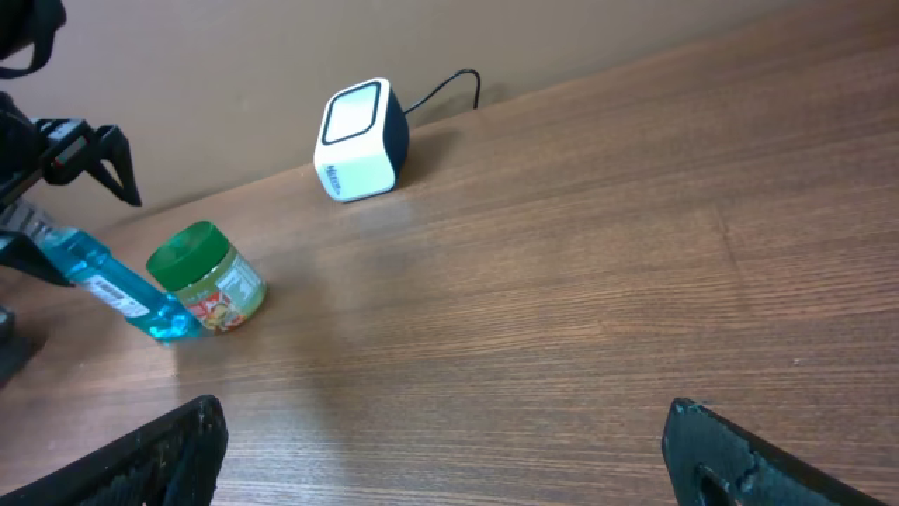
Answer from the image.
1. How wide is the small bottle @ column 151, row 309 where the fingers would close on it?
About 3.6 cm.
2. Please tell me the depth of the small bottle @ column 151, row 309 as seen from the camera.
About 41.9 cm.
